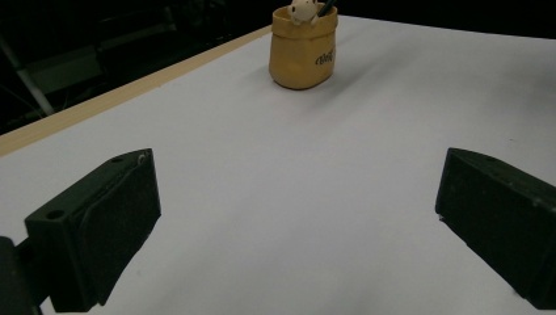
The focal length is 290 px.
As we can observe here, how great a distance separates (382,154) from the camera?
0.24 meters

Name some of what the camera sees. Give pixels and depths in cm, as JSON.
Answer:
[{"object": "pot", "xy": [303, 50], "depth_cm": 31.1}]

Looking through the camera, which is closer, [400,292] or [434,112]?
[400,292]

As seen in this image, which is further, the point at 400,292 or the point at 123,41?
the point at 123,41

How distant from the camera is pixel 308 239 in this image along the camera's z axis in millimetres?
187

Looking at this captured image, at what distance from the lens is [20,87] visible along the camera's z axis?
1.27 metres

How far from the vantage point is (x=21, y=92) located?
1296 millimetres

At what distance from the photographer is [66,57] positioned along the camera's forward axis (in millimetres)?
1276

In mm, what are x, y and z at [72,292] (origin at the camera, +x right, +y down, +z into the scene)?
(-44, 29, 61)

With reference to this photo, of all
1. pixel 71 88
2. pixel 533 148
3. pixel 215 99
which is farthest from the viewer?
pixel 71 88

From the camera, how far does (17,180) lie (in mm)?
252

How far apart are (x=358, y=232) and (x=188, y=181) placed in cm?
14.0

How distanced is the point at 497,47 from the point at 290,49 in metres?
0.31

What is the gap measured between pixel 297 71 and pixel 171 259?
0.23 m

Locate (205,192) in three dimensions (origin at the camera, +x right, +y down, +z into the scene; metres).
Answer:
(-0.058, 0.027, 0.226)

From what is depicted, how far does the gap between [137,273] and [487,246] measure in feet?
0.60

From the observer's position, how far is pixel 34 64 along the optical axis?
1.24m

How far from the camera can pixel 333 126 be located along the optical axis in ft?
0.93
